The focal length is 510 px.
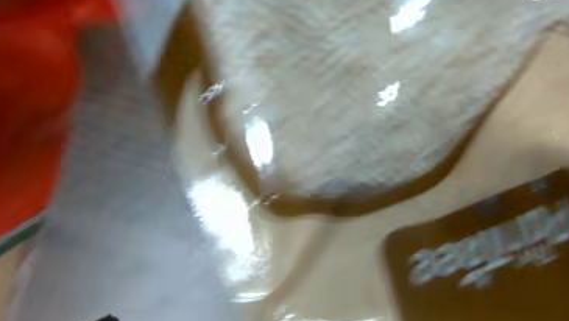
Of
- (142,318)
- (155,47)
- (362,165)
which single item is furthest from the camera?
(142,318)

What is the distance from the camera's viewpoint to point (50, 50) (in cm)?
9.3

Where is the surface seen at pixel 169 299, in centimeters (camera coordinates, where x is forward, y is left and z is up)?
(15.8, 3.4, -4.2)

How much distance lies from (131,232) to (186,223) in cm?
1.4

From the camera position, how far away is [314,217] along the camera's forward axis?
0.13m

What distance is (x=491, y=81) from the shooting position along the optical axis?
0.12 metres

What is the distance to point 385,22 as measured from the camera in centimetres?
10.5

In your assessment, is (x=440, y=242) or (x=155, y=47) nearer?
(x=155, y=47)

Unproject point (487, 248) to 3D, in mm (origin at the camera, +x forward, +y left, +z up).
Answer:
(141, -59, -26)

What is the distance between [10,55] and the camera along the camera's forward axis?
0.09 meters

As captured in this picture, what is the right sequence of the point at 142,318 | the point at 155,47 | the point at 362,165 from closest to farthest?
the point at 155,47, the point at 362,165, the point at 142,318

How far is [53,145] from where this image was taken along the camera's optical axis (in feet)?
0.35

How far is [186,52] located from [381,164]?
0.186 ft

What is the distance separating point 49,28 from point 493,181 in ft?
0.37

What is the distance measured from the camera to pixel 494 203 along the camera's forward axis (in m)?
0.14

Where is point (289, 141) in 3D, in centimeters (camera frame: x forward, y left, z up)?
(11.5, -0.2, 0.4)

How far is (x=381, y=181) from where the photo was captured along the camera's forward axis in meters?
0.13

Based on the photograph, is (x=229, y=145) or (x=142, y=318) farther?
(x=142, y=318)

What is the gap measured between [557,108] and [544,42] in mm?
22

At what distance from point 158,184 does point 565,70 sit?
11.0cm

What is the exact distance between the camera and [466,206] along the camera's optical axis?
0.14 m

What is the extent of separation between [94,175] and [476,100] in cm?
9.8

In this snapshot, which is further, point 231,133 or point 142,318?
point 142,318
